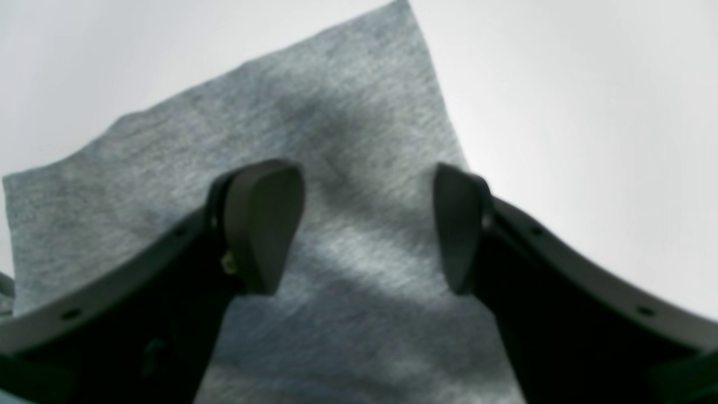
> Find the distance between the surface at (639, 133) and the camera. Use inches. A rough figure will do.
Maybe 4 in.
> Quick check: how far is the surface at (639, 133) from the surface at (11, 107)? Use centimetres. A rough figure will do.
Just about 25 cm.
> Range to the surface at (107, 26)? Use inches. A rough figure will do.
Estimated at 5 in.
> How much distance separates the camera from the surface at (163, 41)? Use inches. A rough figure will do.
The surface at (163, 41) sits about 5 in away.
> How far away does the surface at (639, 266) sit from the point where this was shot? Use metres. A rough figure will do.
It's about 0.12 m away.
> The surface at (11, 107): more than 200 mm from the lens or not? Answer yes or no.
No.
